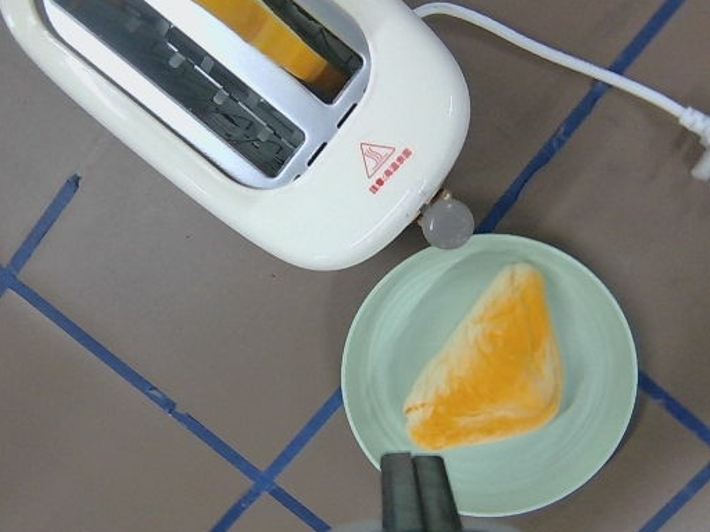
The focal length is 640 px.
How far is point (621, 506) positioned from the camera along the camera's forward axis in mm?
468

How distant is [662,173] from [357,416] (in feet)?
0.88

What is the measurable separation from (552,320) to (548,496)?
0.407ft

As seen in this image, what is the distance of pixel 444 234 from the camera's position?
30.5 centimetres

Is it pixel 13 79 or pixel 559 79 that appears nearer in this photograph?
pixel 559 79

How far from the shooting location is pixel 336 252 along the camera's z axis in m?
0.30

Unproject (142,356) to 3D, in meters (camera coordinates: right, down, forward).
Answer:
(-0.159, 0.068, 0.482)

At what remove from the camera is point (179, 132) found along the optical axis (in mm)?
294

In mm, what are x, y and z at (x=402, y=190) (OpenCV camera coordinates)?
(21, -34, 287)

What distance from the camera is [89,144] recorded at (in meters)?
0.46

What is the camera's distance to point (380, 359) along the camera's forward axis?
0.46 metres

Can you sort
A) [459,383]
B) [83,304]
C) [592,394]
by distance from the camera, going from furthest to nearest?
1. [83,304]
2. [592,394]
3. [459,383]

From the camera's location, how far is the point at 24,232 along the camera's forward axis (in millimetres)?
475

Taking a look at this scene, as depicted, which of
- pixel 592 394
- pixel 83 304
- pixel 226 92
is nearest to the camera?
pixel 226 92

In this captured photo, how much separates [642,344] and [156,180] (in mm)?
364

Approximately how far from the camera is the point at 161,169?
0.30 m

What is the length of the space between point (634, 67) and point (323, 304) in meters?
0.27

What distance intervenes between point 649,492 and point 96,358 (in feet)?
1.38

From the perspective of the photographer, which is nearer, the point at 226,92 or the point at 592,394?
the point at 226,92

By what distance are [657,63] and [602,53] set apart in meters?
0.04

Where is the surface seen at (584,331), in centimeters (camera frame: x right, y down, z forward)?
(15.9, 4.6, 44.1)

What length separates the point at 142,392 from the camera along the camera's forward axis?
0.49 m
